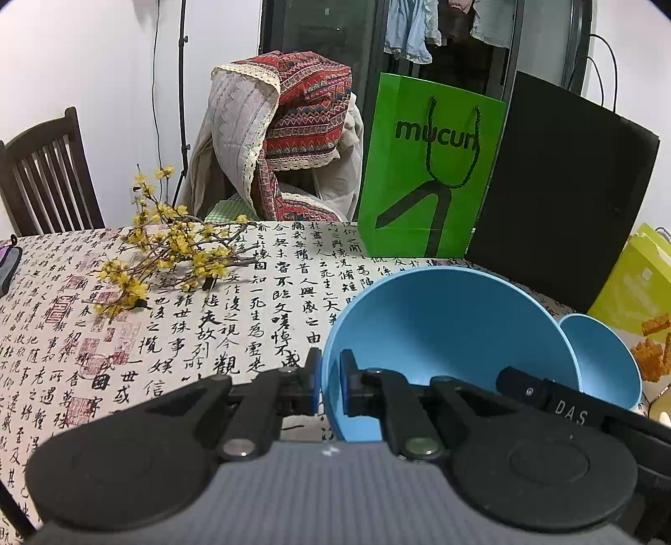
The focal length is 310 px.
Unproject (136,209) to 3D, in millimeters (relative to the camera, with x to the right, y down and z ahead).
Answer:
(-1023, -359, 1378)

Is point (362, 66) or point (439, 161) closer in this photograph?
point (439, 161)

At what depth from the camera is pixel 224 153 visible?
2.688ft

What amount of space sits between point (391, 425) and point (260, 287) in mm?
365

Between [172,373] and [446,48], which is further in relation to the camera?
[446,48]

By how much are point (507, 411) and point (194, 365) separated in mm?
309

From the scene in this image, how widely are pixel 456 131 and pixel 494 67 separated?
2.929 m

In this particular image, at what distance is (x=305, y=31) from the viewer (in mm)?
1391

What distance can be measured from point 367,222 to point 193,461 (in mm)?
475

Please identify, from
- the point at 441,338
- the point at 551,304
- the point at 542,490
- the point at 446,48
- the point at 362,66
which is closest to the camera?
the point at 542,490

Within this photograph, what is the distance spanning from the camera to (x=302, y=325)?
36.6 centimetres

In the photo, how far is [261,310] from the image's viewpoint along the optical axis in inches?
14.98

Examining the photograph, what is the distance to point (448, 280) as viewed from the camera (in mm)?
204

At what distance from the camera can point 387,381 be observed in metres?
0.094

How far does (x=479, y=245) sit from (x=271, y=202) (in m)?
0.504

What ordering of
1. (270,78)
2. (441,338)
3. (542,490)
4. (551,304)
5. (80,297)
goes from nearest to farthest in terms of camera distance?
(542,490) → (441,338) → (80,297) → (551,304) → (270,78)

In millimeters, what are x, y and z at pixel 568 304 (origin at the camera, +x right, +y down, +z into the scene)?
(418, 46, 438)

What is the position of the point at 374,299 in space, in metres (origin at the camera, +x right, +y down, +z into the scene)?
(0.027, 0.013, 0.198)

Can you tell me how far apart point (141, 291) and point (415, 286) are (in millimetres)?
323

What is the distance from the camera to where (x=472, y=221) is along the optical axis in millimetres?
479

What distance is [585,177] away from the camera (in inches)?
13.20

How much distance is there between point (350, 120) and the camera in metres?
0.932

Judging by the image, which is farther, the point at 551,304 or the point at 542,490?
the point at 551,304
